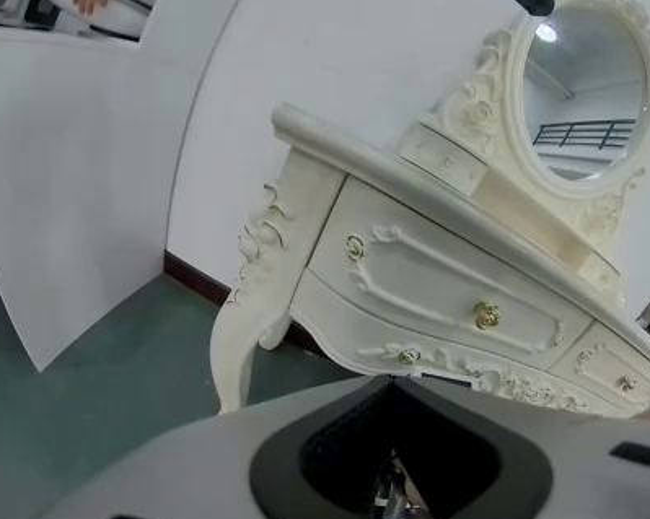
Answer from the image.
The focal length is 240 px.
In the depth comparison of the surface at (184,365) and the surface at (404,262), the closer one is the surface at (404,262).
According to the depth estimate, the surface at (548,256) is 18.6 cm from the camera.
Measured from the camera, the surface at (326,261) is 26.9 cm away.
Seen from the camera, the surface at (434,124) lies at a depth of 40.7 cm.
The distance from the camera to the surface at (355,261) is 24.2 cm.
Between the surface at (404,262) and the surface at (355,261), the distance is 4.8 cm.
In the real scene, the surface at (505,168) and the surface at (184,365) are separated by 107.1 cm, point to point.
